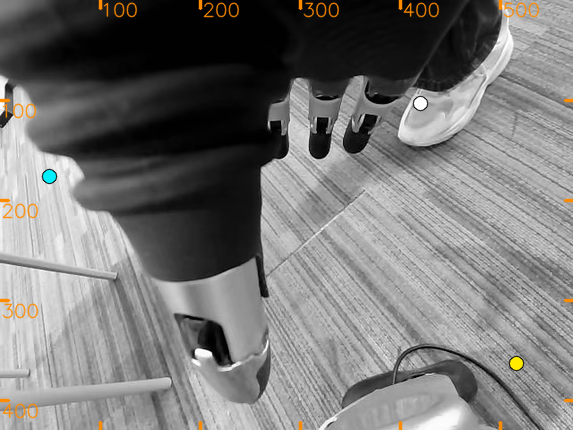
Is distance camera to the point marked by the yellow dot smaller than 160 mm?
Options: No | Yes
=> No
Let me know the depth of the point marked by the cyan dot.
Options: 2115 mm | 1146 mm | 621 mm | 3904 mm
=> 1146 mm
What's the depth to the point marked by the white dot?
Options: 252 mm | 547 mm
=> 547 mm
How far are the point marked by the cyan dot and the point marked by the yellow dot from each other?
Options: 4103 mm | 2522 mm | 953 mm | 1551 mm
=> 1551 mm
